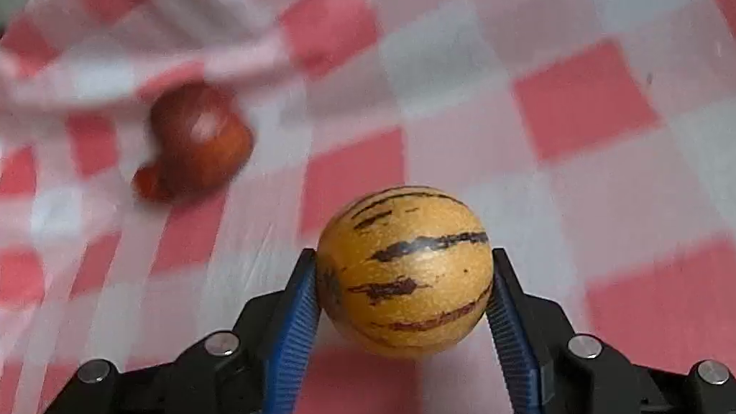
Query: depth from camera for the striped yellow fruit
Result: ~0.092 m
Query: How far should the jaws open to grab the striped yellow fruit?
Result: ~0.042 m
